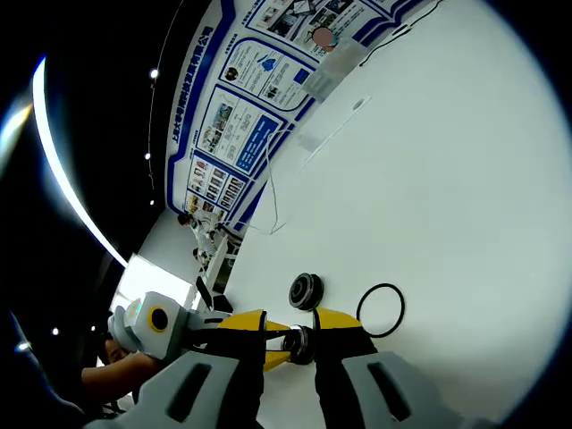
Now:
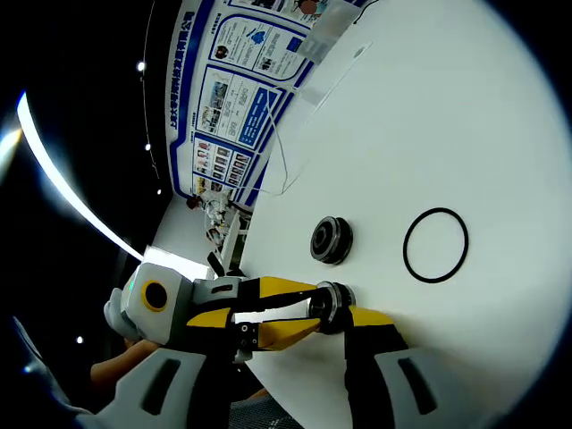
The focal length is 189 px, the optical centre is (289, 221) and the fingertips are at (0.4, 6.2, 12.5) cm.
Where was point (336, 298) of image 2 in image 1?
[304, 338]
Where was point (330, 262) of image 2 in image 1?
[303, 309]
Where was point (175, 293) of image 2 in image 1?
[174, 319]
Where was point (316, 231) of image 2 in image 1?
[295, 284]
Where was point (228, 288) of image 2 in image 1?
[219, 320]
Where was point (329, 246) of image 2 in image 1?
[303, 297]
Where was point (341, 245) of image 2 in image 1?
[313, 297]
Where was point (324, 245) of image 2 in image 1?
[300, 295]
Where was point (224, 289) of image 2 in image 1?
[215, 321]
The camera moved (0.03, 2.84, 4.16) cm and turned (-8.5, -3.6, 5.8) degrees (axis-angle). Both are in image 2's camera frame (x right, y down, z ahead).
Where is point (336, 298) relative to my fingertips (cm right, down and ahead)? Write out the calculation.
In image 1: (304, 338)
Lens distortion: large, but it has little effect on this depth
Corrected for the turn = (304, 338) rotated by (8.5, 3.6, -5.8) degrees = (324, 301)
Parallax in x = 324 - 336 = -12 px
Pixels from centre = 324 - 289 = 35 px
Depth = (focal length * move right - pixels from centre * move ahead) / parallax = (189 * 0.03 - 35 * 4.16) / (-12) = (5.67 - 145.6) / (-12) = -139.93 / (-12) = 11.7 cm
Right of the camera: about 3.2 cm
Down from the camera: about 5.2 cm
From the fingertips = (right, down, depth) - fingertips = (3.2, 5.2, 11.7) - (0.4, 6.2, 12.5) = (2.8, -1.0, -0.8) cm
Would the fingertips close on that exact spot? maybe
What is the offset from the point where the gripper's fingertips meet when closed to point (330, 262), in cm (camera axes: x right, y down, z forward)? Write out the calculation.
In image 1: (303, 309)
Lens distortion: too large to triangulate
Depth by eye: about 16.1 cm
Right of the camera: about 3.6 cm
Down from the camera: about 3.6 cm
From the fingertips = (right, down, depth) - fingertips = (3.6, 3.6, 16.1) - (0.4, 6.2, 12.5) = (3.2, -2.6, 3.6) cm
Would the fingertips close on that exact spot? no
